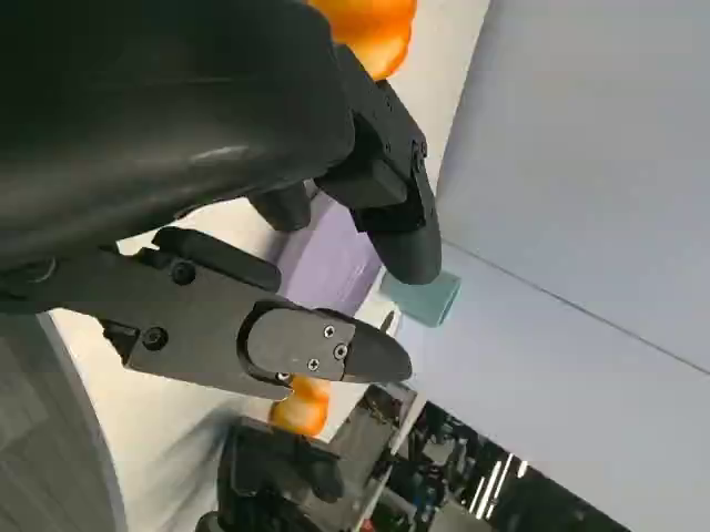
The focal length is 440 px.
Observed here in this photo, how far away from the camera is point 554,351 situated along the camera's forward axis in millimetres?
674

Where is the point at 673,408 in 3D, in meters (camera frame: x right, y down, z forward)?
(0.428, 0.193, 0.590)

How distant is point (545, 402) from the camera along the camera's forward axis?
0.725m

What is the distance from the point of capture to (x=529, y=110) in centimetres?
54.3

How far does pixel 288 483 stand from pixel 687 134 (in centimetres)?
52.3

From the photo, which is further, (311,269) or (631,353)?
(631,353)

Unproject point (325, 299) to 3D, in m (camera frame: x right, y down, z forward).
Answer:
(-0.036, 0.033, 0.445)

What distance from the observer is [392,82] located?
0.377m

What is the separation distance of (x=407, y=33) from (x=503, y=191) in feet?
1.379

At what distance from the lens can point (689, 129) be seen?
0.452m

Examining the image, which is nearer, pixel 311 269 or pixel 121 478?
pixel 121 478

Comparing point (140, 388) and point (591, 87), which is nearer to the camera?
point (140, 388)

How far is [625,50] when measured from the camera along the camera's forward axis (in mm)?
457

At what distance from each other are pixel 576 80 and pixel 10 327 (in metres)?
1.122

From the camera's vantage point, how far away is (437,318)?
0.600 m

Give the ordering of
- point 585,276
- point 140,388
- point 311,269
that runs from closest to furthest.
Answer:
point 140,388 < point 311,269 < point 585,276

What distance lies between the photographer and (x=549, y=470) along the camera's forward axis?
2.578ft

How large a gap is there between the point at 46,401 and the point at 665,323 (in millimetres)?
1304

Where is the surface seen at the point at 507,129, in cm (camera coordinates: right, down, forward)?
(19.2, -18.3, 57.1)

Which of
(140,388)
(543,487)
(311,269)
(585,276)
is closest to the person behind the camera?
(140,388)

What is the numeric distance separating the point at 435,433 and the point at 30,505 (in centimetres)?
168.6

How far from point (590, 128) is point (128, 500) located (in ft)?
1.903

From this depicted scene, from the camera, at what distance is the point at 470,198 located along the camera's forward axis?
649 mm
